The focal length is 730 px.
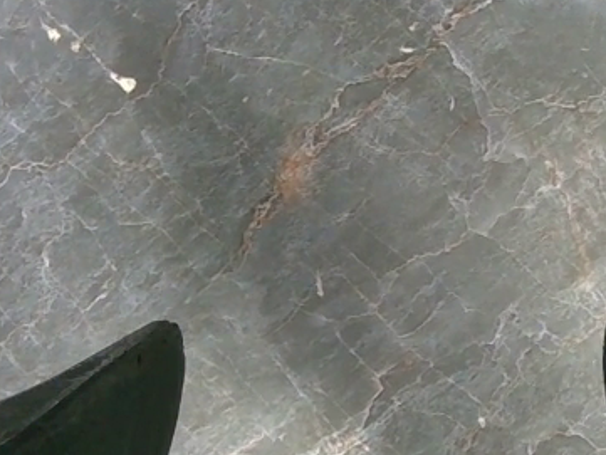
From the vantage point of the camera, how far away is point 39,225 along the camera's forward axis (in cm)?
23.1

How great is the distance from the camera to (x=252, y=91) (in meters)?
0.225

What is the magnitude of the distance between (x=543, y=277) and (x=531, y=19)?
83 millimetres

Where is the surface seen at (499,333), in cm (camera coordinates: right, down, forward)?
(6.5, 3.5, 23.4)

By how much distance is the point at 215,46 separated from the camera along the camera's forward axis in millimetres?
223

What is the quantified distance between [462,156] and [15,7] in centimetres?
13.9

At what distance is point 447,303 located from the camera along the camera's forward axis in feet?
0.764

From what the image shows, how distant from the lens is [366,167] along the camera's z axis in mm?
227

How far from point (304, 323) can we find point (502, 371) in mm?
68

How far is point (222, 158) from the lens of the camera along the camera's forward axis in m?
0.228

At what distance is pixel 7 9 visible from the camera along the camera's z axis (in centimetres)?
22.3

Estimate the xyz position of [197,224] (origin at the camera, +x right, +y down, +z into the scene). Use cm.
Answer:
(-3.2, -0.1, 23.1)

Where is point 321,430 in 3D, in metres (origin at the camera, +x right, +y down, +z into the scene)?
(0.007, 0.067, 0.239)

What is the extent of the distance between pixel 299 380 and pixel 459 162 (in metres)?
0.087

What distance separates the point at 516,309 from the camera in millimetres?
233

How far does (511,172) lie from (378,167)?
43 millimetres

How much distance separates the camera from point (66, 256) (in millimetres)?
233

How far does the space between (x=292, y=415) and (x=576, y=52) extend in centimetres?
14.8
